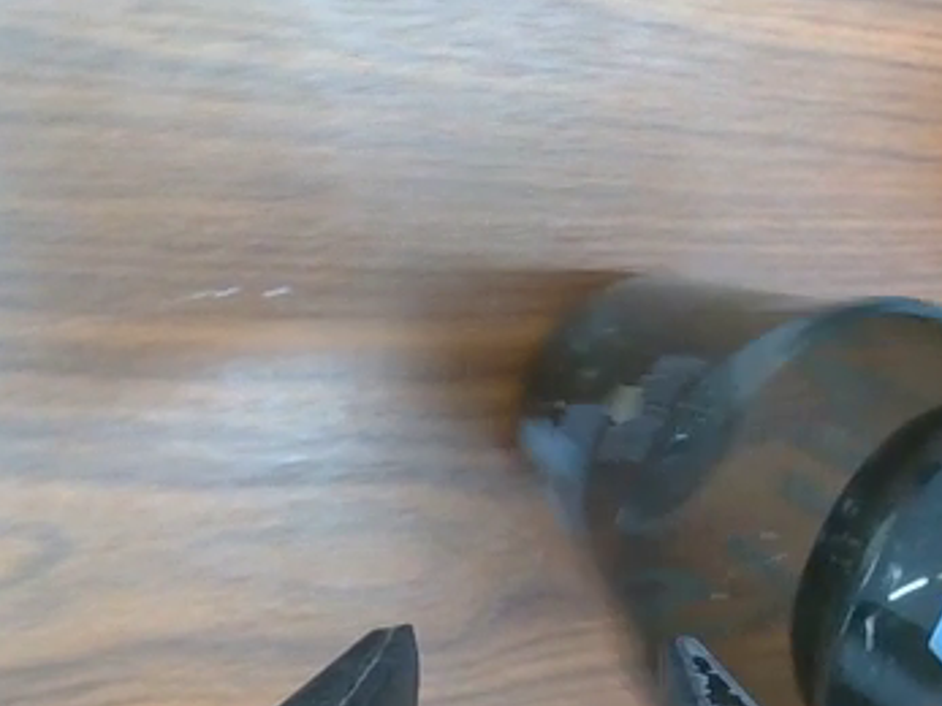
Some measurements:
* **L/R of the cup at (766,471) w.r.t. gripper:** right
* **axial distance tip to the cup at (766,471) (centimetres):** 3
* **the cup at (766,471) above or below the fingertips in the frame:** above
